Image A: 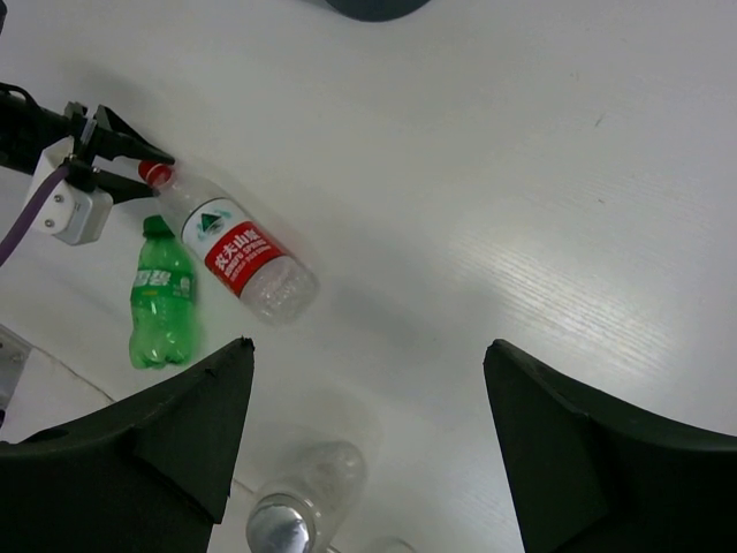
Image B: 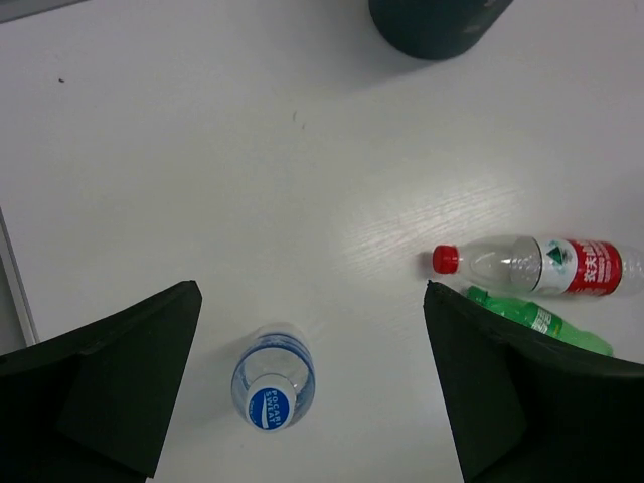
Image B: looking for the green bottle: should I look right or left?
right
